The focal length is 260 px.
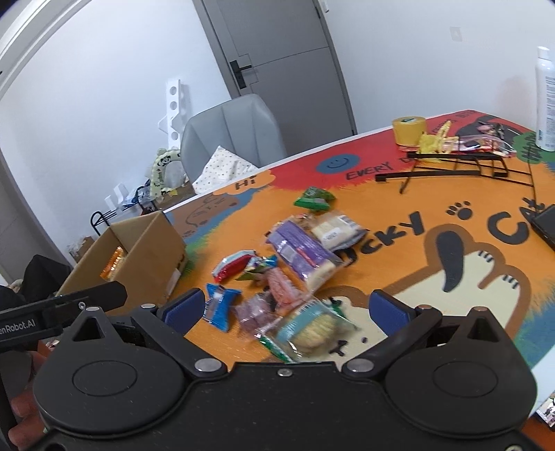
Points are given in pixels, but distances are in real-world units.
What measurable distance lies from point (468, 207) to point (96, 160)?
251.9cm

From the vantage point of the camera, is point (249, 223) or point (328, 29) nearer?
point (249, 223)

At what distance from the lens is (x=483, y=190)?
1.048 ft

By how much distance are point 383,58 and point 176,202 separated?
1.67 m

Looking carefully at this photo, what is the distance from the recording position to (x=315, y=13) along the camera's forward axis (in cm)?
146.5

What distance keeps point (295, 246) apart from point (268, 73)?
1.85 metres

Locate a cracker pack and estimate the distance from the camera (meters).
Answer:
[312,330], 0.229 meters

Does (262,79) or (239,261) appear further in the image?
(262,79)

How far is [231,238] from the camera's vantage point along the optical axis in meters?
0.44

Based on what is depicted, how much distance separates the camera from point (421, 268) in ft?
0.87

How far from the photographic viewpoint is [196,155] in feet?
3.64

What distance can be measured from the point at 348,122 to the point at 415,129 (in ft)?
5.58

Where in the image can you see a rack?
(451, 174)

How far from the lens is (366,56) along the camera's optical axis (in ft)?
4.10

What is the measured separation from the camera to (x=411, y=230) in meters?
0.32

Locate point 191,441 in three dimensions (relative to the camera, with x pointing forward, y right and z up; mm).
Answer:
(33, -17, -38)

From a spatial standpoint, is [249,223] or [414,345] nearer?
[414,345]

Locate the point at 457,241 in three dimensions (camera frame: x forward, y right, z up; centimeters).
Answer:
(27.2, 21.4, -1.5)

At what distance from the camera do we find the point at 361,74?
1.44m
